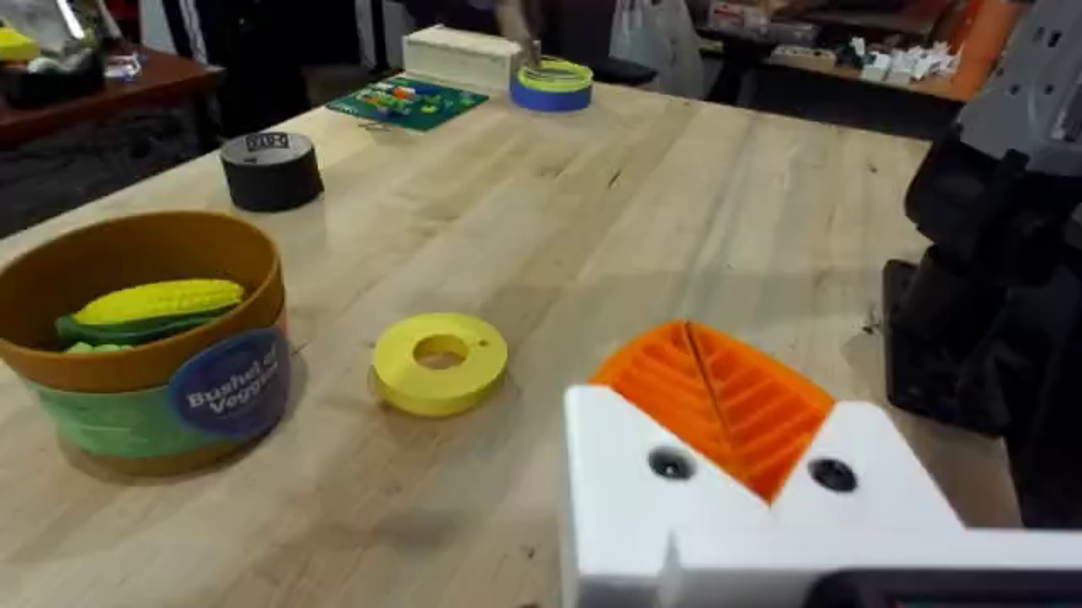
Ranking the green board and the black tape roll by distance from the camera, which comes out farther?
The green board is deeper.

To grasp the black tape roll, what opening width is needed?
I'd estimate 0.083 metres.

